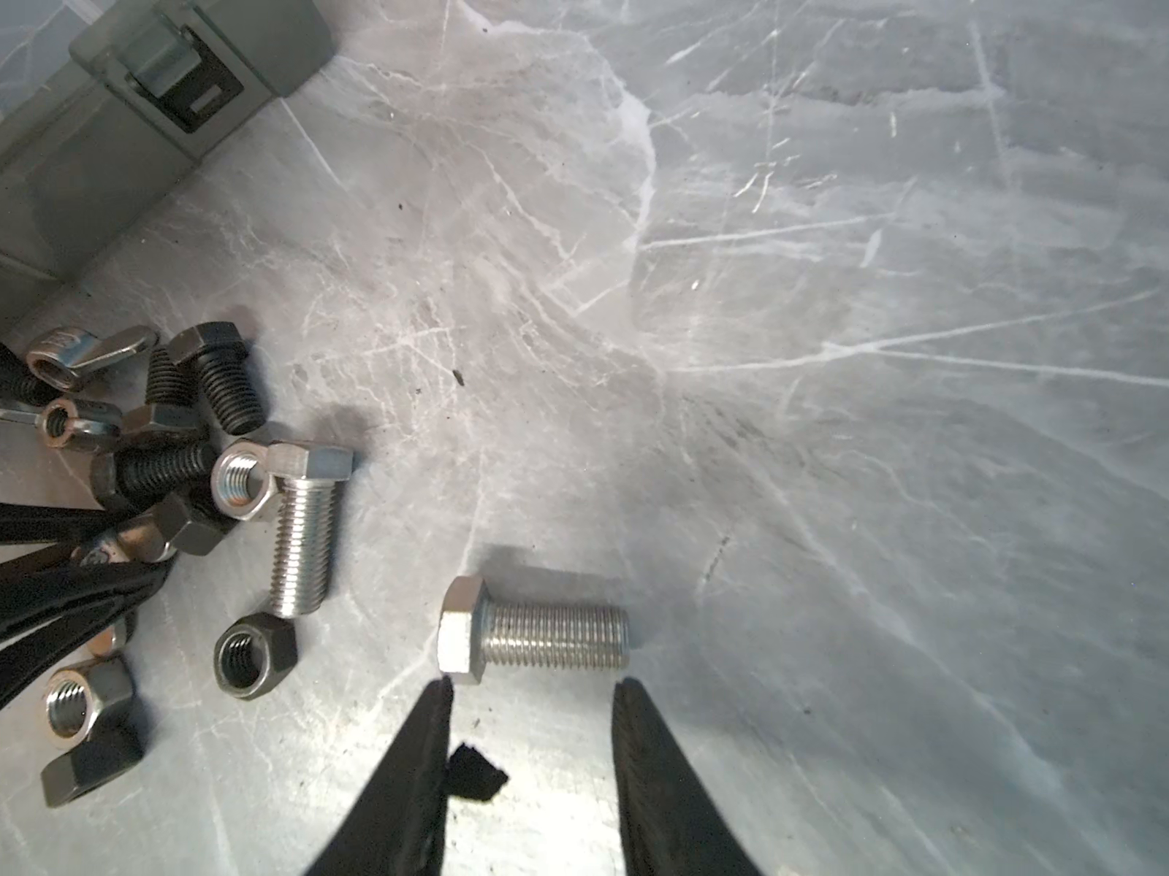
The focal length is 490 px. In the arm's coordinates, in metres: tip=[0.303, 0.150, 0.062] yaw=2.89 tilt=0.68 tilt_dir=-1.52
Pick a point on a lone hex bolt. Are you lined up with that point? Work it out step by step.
Lone hex bolt: pixel (535, 634)
Spot straight below the gripper: (558, 657)
Offset right in the image ≈ -0.005 m
Offset up in the image ≈ 0.005 m
Image right, in the arm's axes = (cos(yaw), sin(yaw)) = (cos(2.89), sin(2.89)) = (-0.969, 0.249)
Image up, in the arm's axes = (-sin(yaw), cos(yaw)) = (-0.249, -0.969)
Move = offset right · image right + offset up · image up = -0.005 · (-0.969, 0.249) + 0.005 · (-0.249, -0.969) = (0.004, -0.006) m
Target = tip + move = (0.303, 0.150) + (0.004, -0.006) = (0.307, 0.144) m
Length of the move = √(0.004² + (-0.006)²) = 0.007 m
Lined up (within 0.02 m)? 0.007 < 0.02, so yes
